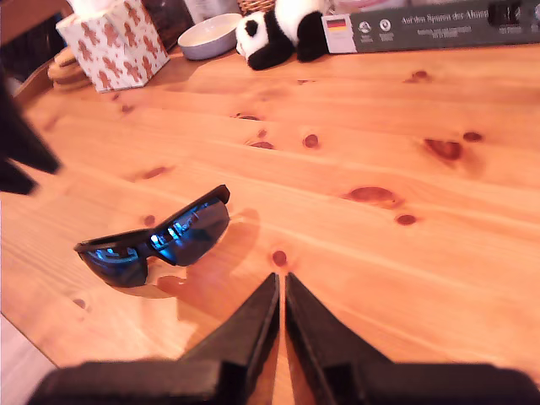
* **range to the table at (439, 254):** 265 millimeters.
* **more distant: the box at (439, 20) or the point at (342, 305):** The box at (439, 20).
* **the point at (261, 144) distance from lens:** 431 millimeters.
